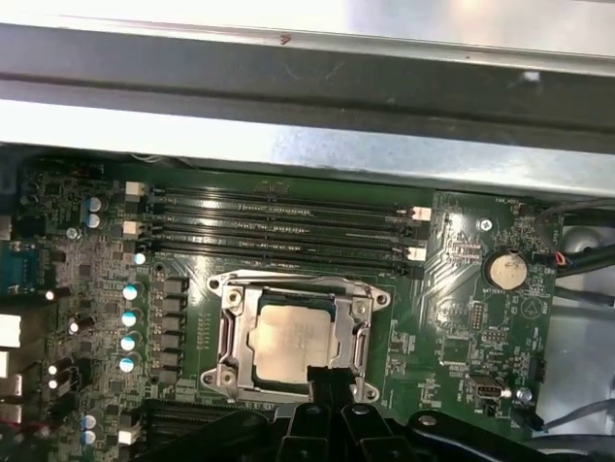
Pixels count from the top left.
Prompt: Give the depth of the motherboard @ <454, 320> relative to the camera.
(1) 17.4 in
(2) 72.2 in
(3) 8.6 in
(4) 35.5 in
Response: 3

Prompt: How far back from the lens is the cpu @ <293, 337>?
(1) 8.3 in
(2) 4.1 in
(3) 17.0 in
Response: 1

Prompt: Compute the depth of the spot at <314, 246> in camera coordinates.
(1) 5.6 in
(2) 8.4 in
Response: 2

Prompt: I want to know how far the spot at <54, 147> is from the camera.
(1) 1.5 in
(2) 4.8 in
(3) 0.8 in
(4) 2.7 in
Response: 4

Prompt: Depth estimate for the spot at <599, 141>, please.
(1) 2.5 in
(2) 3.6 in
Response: 1

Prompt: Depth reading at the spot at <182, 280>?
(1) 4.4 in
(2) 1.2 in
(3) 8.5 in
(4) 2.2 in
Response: 3

